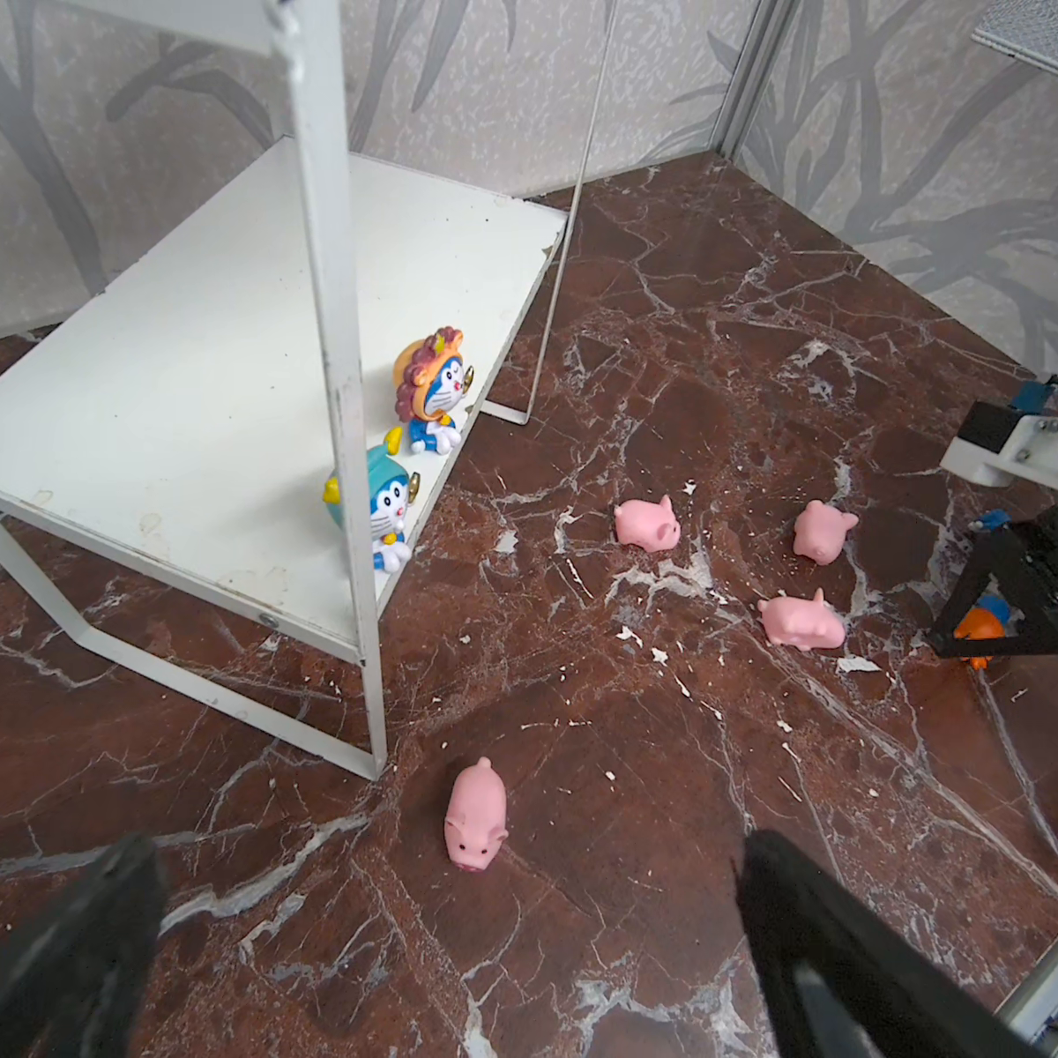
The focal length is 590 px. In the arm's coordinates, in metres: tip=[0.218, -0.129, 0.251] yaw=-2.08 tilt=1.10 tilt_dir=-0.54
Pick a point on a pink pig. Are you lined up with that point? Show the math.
Pink pig: at (475, 817)
Going straight down, the gripper lands at: (416, 954)
Offset right in the image ≈ 0.028 m
Offset up in the image ≈ 0.054 m
Image right, in the arm's axes = (cos(yaw), sin(yaw)) = (cos(-2.08), sin(-2.08)) = (-0.487, -0.873)
Image up, in the arm's axes = (-sin(yaw), cos(yaw)) = (0.873, -0.487)
Move = offset right · image right + offset up · image up = 0.028 · (-0.487, -0.873) + 0.054 · (0.873, -0.487) = (0.034, -0.051) m
Target = tip + move = (0.218, -0.129) + (0.034, -0.051) = (0.252, -0.180) m
Distance to move = √(0.034² + (-0.051)²) = 0.061 m
Lined up (within 0.02 m)? 0.061 ≥ 0.02, so no
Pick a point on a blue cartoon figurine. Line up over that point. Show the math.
Blue cartoon figurine: at (428, 376)
Going straight down, the gripper lands at: (416, 954)
Offset right in the image ≈ -0.004 m
Offset up in the image ≈ 0.158 m
Image right, in the arm's axes = (cos(yaw), sin(yaw)) = (cos(-2.08), sin(-2.08)) = (-0.487, -0.873)
Image up, in the arm's axes = (-sin(yaw), cos(yaw)) = (0.873, -0.487)
Move = offset right · image right + offset up · image up = -0.004 · (-0.487, -0.873) + 0.158 · (0.873, -0.487) = (0.140, -0.073) m
Target = tip + move = (0.218, -0.129) + (0.140, -0.073) = (0.358, -0.202) m
Distance to move = √(0.140² + (-0.073)²) = 0.158 m
Lined up before the move (within 0.02 m)? 0.158 ≥ 0.02, so no
